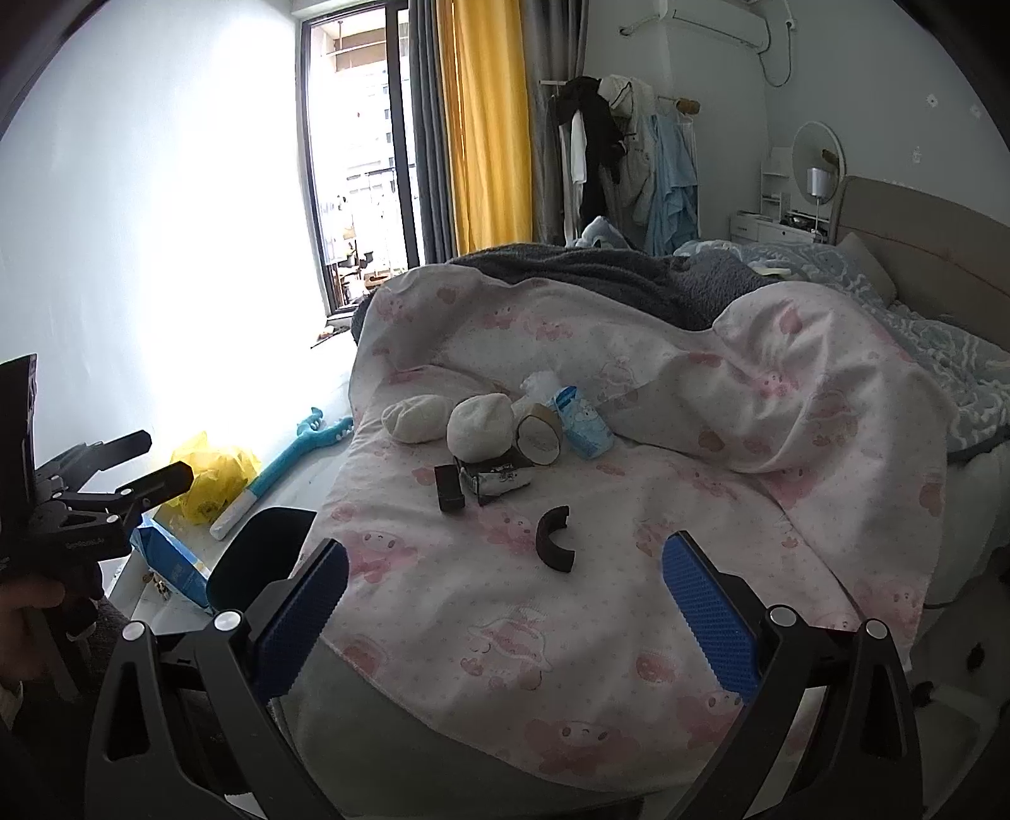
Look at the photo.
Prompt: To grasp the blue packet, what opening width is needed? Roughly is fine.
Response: 77 mm.

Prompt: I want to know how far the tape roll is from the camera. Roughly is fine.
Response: 358 mm.

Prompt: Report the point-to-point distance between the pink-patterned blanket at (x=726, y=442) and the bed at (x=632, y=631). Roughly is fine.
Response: 222 mm.

